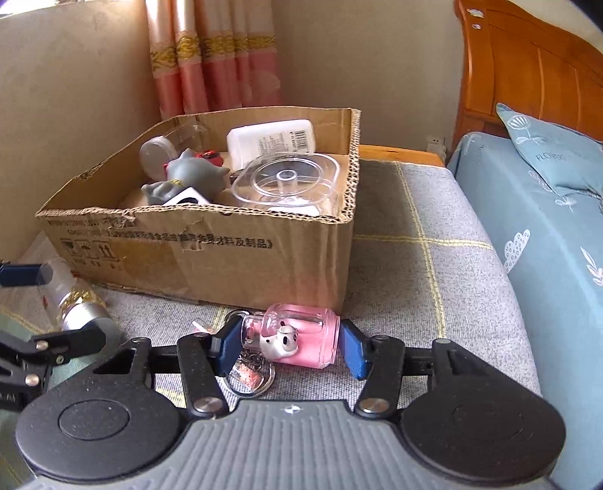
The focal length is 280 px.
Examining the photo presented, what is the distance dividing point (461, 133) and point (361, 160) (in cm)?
84.6

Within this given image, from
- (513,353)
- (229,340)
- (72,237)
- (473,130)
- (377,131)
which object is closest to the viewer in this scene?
(229,340)

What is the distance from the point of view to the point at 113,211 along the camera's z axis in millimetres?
142

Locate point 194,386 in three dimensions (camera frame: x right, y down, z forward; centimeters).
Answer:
(-2.5, 3.3, 6.4)

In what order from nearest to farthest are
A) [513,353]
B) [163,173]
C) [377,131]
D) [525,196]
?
1. [513,353]
2. [163,173]
3. [525,196]
4. [377,131]

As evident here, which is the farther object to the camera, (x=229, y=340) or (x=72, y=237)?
(x=72, y=237)

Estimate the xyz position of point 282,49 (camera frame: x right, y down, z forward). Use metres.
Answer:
(-0.036, -0.849, 0.909)

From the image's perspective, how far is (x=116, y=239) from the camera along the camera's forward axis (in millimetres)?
156

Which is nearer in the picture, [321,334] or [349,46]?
[321,334]

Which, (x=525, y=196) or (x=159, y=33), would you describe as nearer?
(x=159, y=33)

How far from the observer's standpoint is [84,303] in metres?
0.144

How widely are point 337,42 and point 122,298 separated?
115.4cm

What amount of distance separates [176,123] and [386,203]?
0.969ft

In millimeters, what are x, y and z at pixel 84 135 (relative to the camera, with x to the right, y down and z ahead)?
(-363, -216, 359)

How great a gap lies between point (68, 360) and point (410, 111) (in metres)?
1.279

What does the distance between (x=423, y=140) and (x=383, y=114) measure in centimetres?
21.7

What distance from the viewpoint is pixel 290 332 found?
0.122 m

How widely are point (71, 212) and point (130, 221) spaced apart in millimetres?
64

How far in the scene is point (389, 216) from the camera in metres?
0.251

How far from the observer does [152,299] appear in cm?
19.2

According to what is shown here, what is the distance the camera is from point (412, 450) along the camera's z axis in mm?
41

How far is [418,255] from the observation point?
211 mm

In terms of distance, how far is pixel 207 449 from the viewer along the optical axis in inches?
1.66
